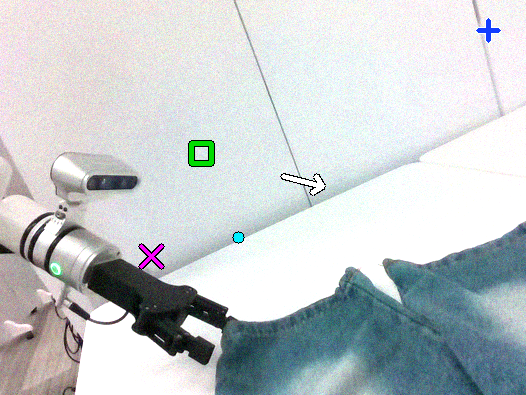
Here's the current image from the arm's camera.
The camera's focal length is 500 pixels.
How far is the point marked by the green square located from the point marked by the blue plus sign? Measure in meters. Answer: 0.547 m
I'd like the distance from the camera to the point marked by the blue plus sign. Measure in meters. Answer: 0.880 m
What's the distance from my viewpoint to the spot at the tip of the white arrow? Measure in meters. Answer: 0.870 m
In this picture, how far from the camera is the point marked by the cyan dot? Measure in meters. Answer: 0.852 m
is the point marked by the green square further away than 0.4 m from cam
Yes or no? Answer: yes
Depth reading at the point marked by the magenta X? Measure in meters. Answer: 0.824 m
